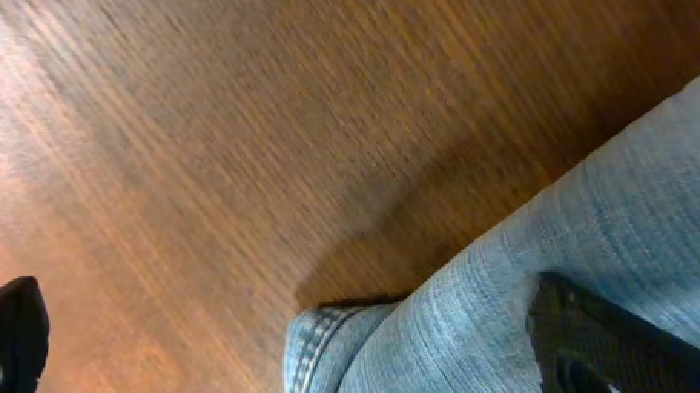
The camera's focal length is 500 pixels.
<question>Calculate the gripper-frame translation, excluding approach, that aligns the gripper with the blue garment near [653, 224].
1) 6 centimeters right, 2 centimeters up
2) 6 centimeters left, 2 centimeters up</question>
<answer>1</answer>
